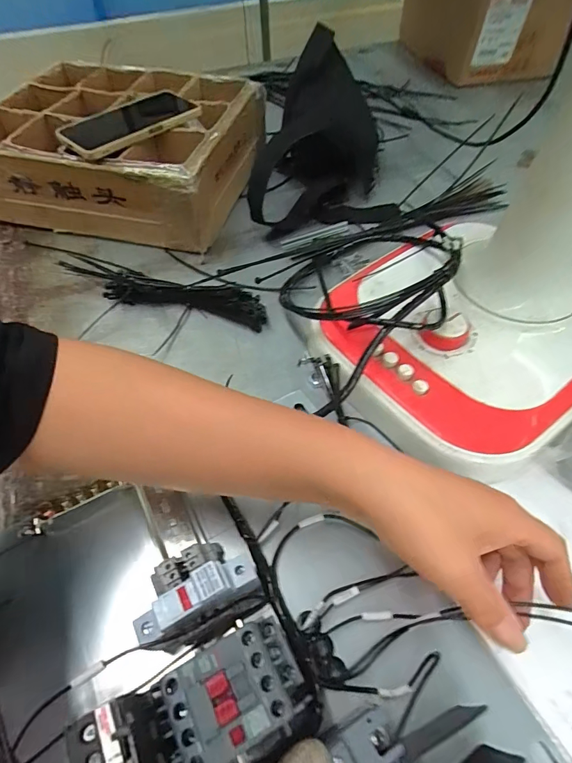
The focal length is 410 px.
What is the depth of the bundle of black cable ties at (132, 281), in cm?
48.9
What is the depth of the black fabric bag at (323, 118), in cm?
61.4
